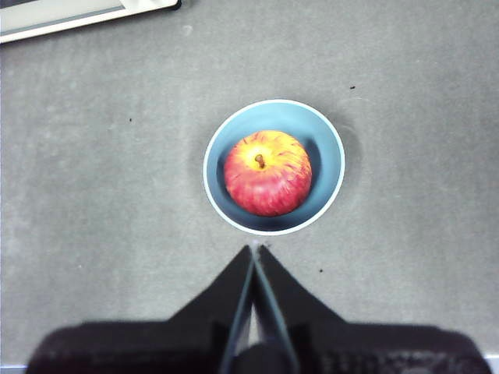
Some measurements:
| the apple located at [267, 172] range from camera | 0.282 meters |
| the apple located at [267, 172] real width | 0.074 meters |
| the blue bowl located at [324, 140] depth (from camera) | 0.309 meters |
